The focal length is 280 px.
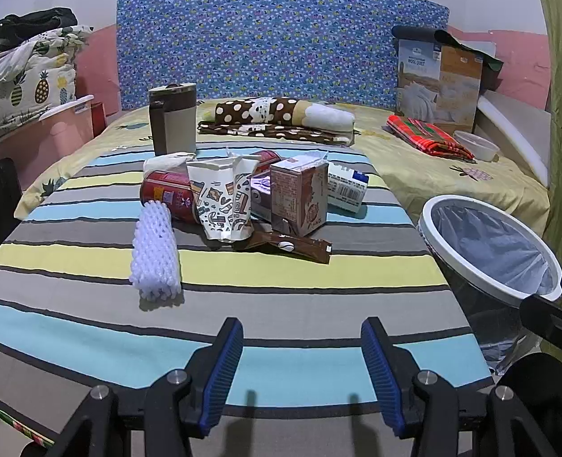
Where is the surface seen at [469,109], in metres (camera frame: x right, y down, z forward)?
(0.942, -0.640, 1.083)

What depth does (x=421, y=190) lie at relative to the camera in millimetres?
662

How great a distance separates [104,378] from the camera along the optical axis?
0.454 ft

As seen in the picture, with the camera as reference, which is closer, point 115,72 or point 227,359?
point 227,359

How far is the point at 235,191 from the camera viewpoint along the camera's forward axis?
9.85 inches

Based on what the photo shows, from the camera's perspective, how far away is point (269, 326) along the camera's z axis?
18.9cm

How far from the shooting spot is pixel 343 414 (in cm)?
13.3

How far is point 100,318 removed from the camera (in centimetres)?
18.0

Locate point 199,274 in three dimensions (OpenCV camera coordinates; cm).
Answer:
(-7.2, 3.9, 23.2)

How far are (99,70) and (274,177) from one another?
1.688 metres

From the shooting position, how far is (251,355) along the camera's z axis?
0.549ft

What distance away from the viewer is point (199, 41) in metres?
1.213

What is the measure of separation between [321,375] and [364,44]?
5.410ft

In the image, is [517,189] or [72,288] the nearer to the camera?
[72,288]

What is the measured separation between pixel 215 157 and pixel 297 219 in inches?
11.04

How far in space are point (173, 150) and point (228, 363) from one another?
42.5 cm

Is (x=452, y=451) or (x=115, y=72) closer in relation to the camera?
(x=452, y=451)
